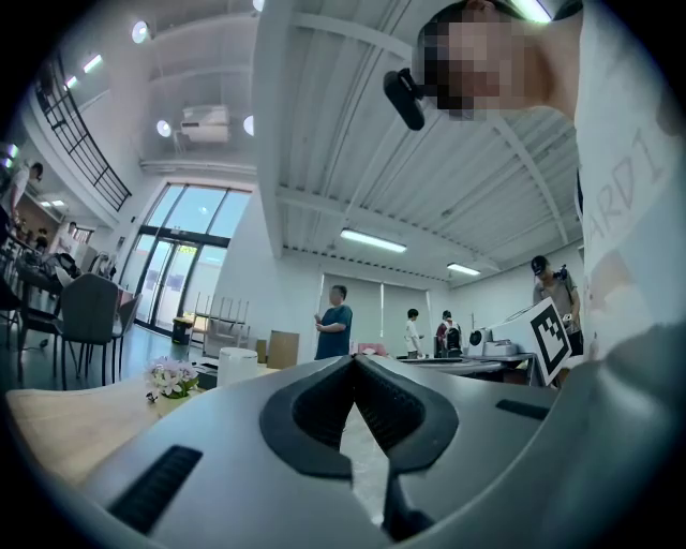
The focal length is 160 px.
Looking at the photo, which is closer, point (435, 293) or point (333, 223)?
point (333, 223)

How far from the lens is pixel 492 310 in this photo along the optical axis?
3994 mm

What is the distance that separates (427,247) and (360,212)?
189.8 centimetres

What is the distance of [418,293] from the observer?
5103 mm

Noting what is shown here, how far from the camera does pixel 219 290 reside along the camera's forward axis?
286.4 cm

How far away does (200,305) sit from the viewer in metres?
2.830

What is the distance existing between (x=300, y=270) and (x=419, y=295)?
12.547 ft

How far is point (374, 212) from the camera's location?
2507 mm

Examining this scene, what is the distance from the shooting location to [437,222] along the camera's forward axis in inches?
102.37

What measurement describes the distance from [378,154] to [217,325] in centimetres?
371.1

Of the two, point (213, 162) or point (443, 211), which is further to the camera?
point (213, 162)

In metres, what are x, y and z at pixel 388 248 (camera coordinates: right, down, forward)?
(0.744, -0.474, 2.850)

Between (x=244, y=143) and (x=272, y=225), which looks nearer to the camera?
(x=272, y=225)

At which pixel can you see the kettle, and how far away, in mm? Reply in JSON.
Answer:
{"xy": [237, 365], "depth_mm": 410}

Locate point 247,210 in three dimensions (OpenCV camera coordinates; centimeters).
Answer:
(-249.9, -159.7, 353.1)

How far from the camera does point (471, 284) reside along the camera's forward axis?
4807 millimetres

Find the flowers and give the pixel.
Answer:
[169,379]

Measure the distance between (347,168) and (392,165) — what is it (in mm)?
554

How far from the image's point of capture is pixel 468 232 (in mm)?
2699
